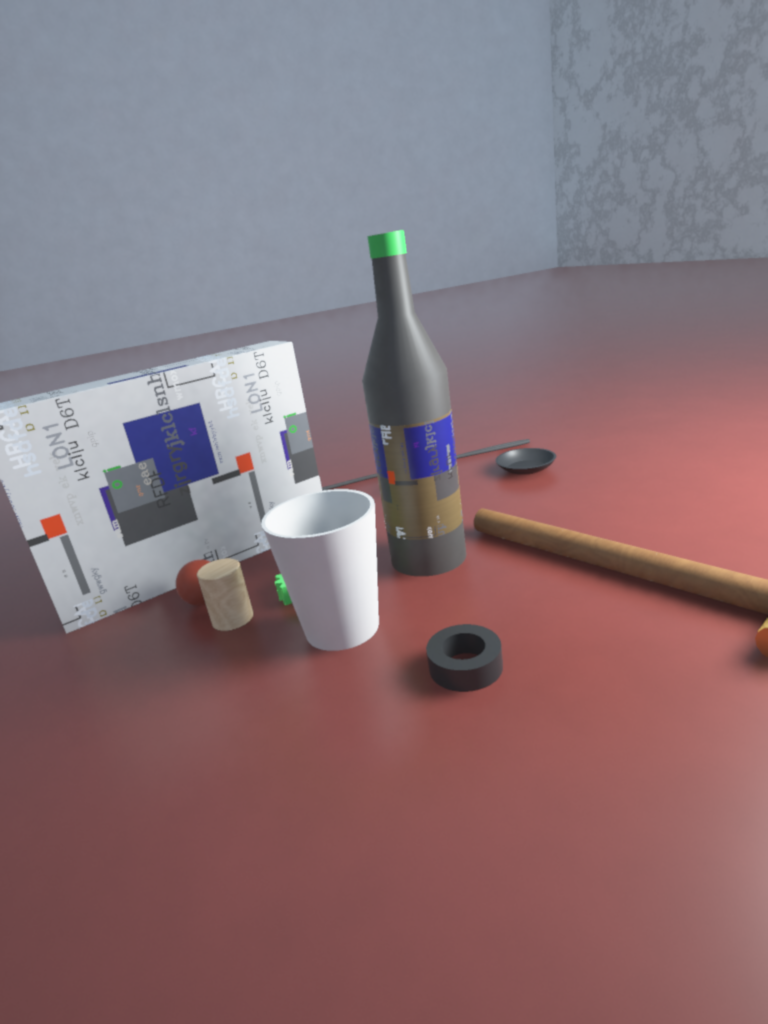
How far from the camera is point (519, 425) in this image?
0.973 m

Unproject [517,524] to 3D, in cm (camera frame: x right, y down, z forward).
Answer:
(13.2, 1.2, 59.9)

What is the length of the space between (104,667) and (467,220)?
3.810 m

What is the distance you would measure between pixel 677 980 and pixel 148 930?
244 millimetres

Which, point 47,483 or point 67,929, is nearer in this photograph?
point 67,929

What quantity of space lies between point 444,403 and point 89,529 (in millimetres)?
349

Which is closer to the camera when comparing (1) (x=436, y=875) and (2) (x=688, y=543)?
(1) (x=436, y=875)

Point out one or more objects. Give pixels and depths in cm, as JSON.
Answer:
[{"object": "bottle", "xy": [411, 425], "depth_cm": 52.0}, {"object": "cup", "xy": [328, 564], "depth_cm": 45.0}]

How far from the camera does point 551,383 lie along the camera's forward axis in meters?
1.191

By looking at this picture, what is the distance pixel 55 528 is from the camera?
552 millimetres

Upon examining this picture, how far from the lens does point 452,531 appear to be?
571mm

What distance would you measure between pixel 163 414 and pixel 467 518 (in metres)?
0.337

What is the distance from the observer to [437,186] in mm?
3593

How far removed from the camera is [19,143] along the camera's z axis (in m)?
2.848

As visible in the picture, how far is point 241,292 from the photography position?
3401mm

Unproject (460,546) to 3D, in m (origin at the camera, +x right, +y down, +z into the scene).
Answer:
(0.074, 0.033, 0.585)

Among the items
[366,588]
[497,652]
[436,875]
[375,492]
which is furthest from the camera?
[375,492]

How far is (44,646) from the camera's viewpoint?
56.6 cm
